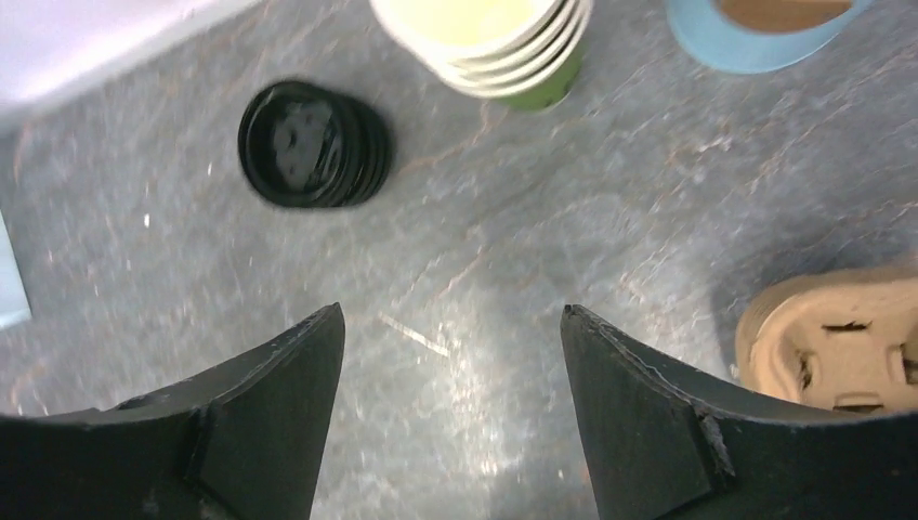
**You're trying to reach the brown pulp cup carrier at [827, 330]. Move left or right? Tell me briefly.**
Right, as far as I can tell.

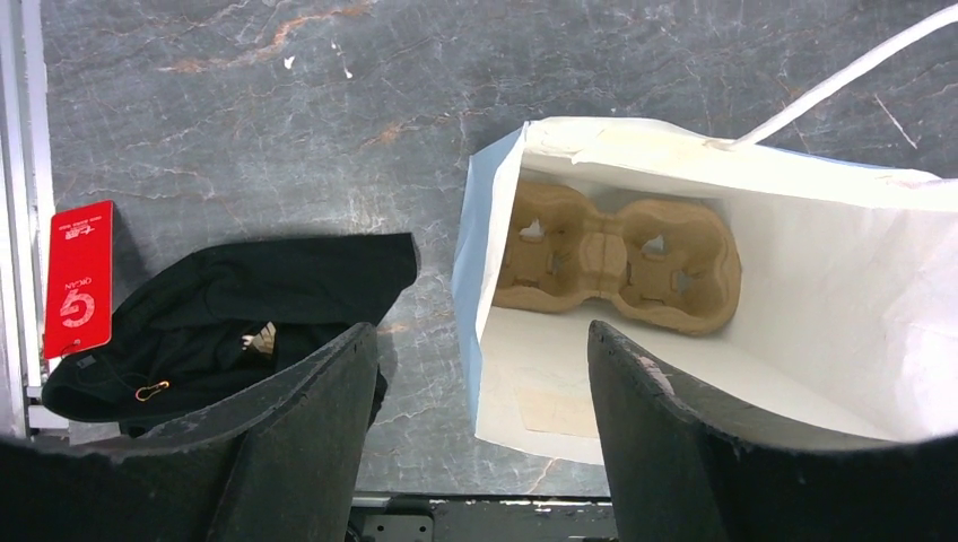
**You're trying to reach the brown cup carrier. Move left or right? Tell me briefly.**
Right, as far as I can tell.

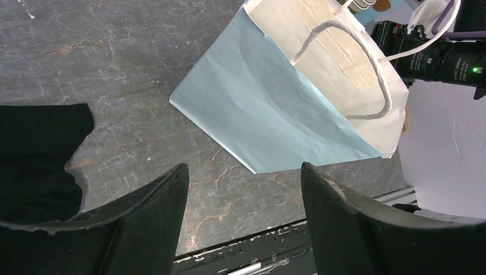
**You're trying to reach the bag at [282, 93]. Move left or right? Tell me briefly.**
Right, as far as I can tell.

